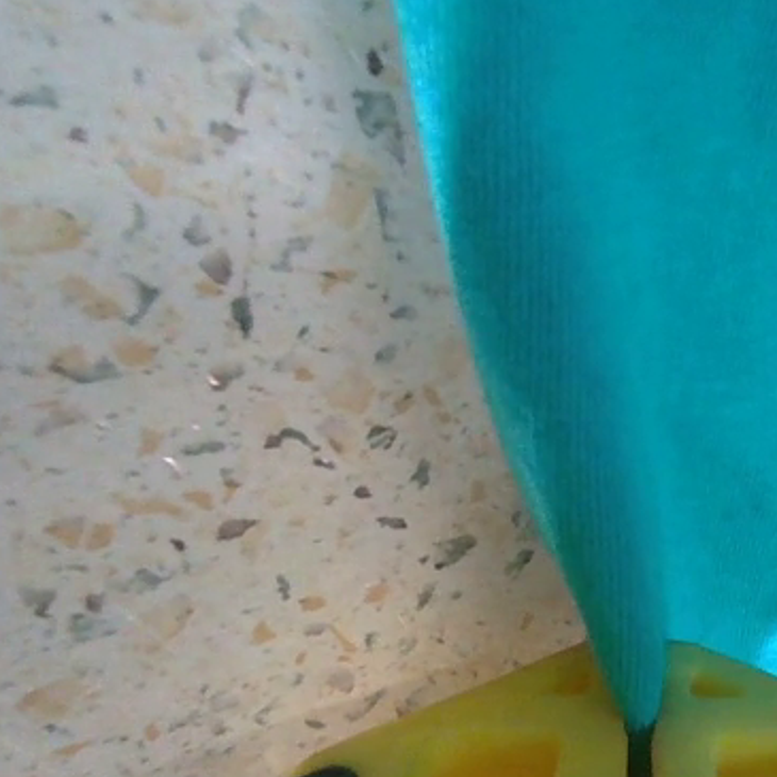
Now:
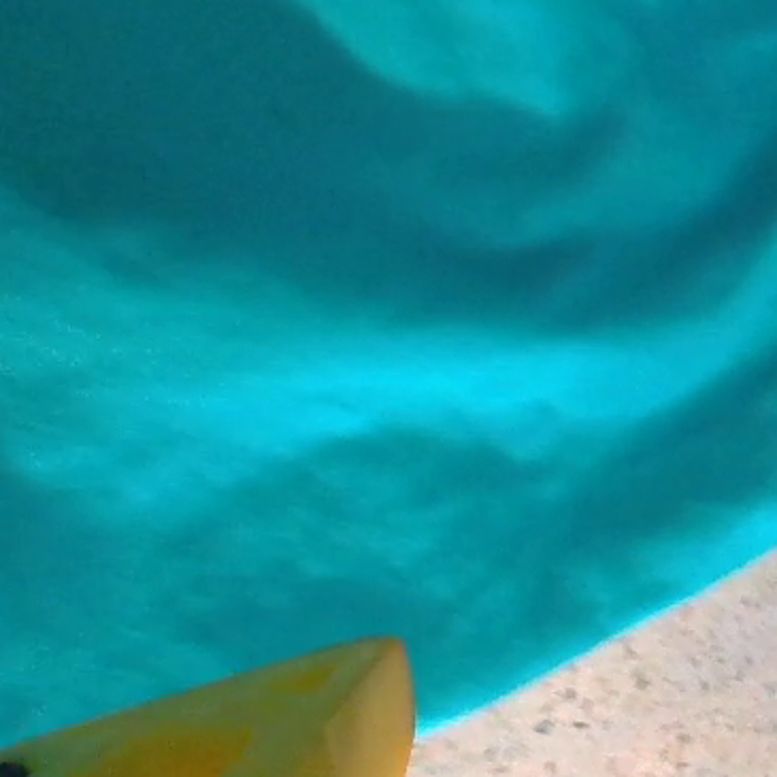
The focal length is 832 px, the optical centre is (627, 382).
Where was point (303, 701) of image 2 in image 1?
on the gripper
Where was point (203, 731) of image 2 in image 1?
on the gripper
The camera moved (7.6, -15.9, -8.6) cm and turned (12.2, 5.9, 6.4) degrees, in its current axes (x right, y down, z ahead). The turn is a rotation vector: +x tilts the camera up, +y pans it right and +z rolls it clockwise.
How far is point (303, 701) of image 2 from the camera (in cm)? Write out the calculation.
Match in image 1: it moves with the camera, so can't triangulate
Depth ≈ 7.5 cm
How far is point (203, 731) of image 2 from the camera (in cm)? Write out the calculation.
Match in image 1: it moves with the camera, so can't triangulate
Depth ≈ 7.1 cm
